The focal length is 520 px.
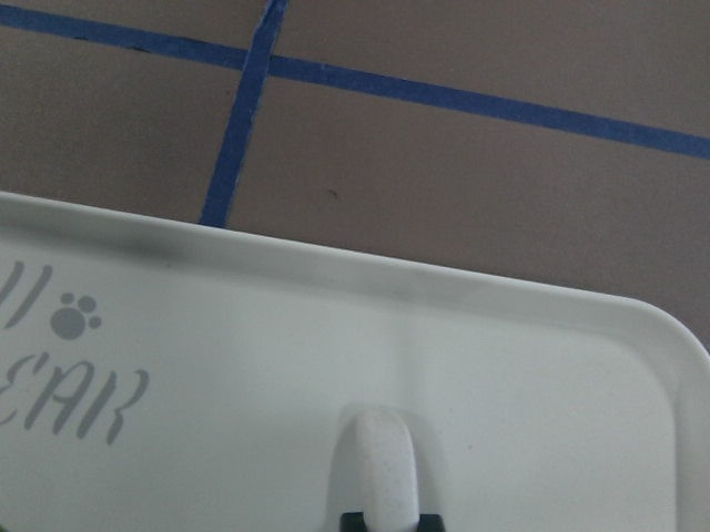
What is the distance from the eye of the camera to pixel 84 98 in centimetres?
20.2

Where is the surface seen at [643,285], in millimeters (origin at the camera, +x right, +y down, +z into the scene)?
(107, 6, 191)

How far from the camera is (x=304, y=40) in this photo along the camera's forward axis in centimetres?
21.5

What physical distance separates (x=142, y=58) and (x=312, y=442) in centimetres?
16.5

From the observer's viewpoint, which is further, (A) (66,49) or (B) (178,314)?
(A) (66,49)

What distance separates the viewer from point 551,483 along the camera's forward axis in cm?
16.7

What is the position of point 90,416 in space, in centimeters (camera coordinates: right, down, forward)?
(-8.5, 4.7, 16.5)

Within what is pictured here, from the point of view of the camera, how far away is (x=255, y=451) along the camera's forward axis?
0.165 meters

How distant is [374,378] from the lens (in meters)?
0.173

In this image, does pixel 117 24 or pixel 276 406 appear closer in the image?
pixel 276 406

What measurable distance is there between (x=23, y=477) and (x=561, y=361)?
0.178 metres

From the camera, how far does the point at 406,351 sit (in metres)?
0.177

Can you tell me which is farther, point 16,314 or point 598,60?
point 598,60

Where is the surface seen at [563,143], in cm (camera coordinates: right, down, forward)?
(8.3, -5.0, 20.7)

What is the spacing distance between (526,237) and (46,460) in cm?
17.9

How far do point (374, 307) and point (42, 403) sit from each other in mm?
112

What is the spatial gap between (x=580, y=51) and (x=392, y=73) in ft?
0.272

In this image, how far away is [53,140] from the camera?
0.196m

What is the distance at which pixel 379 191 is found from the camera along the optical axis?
19.7 cm

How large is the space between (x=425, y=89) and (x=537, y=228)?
73 millimetres

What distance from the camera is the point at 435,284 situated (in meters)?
0.182
